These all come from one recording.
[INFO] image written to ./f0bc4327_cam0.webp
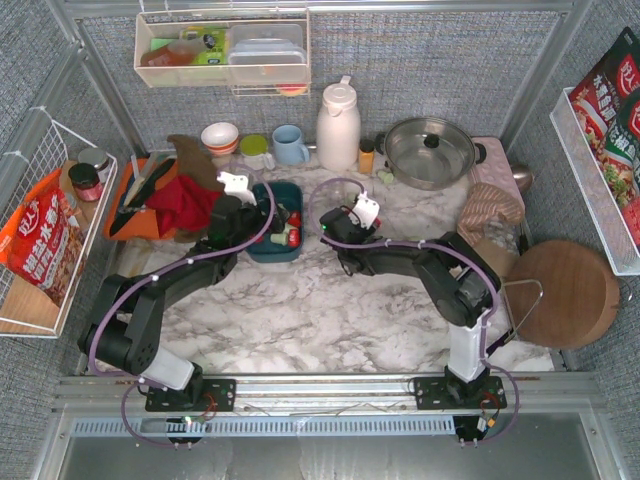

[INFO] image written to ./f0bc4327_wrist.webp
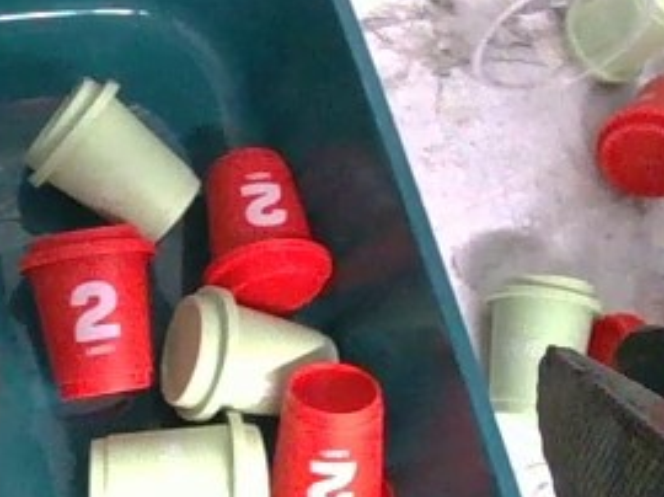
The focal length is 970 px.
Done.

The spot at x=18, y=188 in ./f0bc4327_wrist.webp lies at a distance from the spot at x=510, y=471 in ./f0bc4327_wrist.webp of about 0.156 metres.
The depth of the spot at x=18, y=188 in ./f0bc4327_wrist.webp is 0.273 metres.
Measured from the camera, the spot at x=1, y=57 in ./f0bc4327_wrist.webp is 0.282 metres away.
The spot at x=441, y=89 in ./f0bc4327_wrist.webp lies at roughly 0.345 metres from the camera.
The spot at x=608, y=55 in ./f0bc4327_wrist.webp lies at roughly 0.359 metres from the camera.
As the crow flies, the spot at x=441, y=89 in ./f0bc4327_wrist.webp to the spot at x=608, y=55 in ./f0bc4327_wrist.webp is 0.066 metres.
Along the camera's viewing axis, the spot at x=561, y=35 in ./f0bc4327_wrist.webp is 0.373 metres out.
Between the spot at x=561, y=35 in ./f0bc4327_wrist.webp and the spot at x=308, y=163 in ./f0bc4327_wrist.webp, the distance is 0.143 metres.
